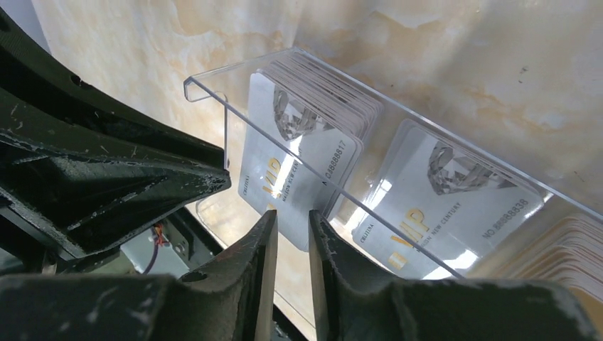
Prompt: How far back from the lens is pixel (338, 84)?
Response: Pixel (338, 84) sits about 13.6 cm away.

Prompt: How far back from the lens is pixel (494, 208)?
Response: Pixel (494, 208) sits about 12.0 cm away.

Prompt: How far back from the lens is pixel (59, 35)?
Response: Pixel (59, 35) sits about 38.9 cm away.

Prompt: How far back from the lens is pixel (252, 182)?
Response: Pixel (252, 182) sits about 17.1 cm away.

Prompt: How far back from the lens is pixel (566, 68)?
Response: Pixel (566, 68) sits about 9.2 cm away.

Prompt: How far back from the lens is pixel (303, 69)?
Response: Pixel (303, 69) sits about 13.8 cm away.

